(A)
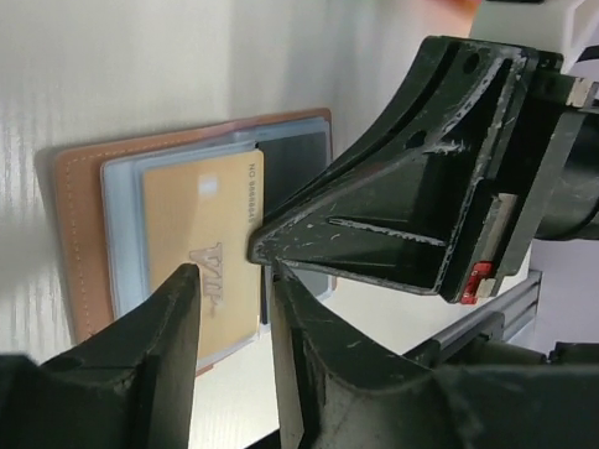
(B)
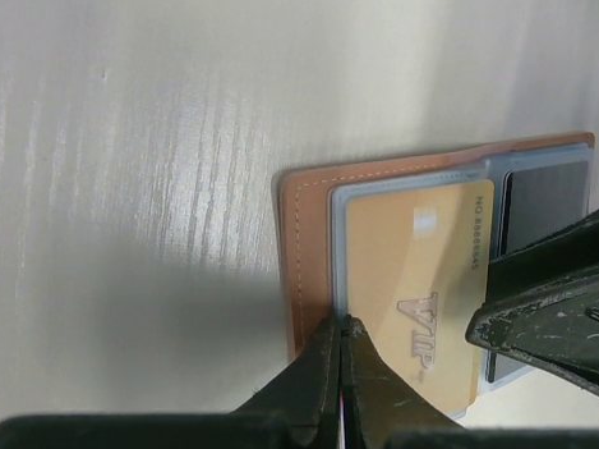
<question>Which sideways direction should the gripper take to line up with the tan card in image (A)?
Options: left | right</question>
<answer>left</answer>
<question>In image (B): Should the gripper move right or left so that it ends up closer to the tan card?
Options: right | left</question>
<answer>right</answer>
